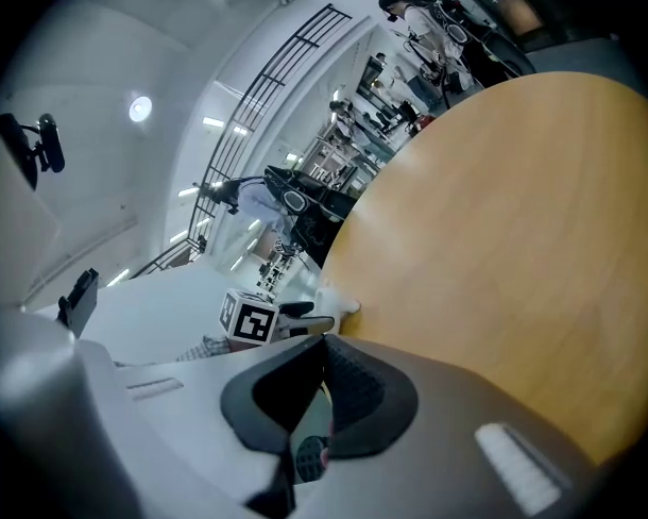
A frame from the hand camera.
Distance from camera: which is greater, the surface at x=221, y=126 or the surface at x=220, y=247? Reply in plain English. My answer is the surface at x=220, y=247.
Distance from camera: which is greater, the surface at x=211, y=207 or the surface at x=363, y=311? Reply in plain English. My answer is the surface at x=211, y=207.
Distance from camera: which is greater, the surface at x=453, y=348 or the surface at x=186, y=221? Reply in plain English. My answer is the surface at x=186, y=221.
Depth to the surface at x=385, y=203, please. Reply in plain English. 0.54 m, roughly.
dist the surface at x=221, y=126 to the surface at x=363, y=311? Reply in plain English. It's about 4.90 m.
